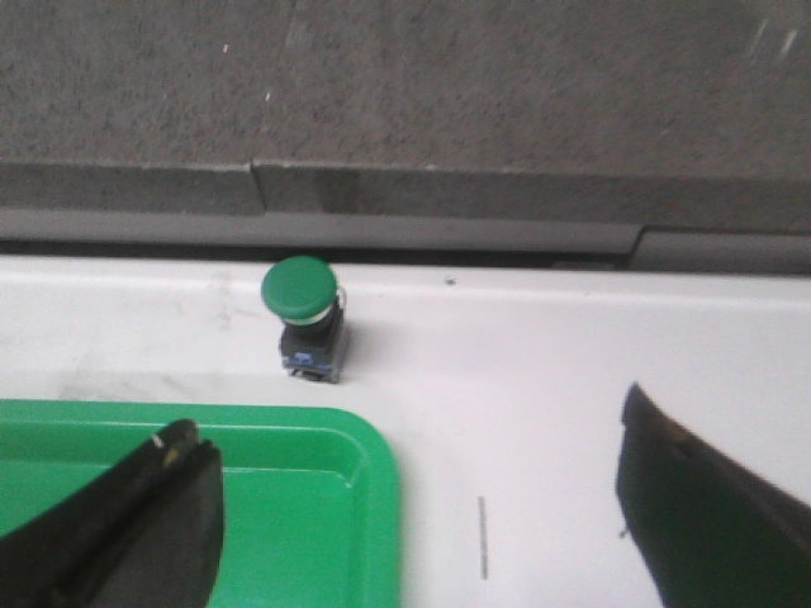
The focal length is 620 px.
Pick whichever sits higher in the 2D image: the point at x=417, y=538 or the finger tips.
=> The finger tips
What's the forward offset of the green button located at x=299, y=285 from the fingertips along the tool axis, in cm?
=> Approx. 19.2 cm
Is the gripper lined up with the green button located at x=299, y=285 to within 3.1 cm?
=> No
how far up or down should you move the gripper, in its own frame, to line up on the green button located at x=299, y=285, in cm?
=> 3.6 cm down
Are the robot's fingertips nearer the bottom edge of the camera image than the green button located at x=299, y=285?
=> Yes
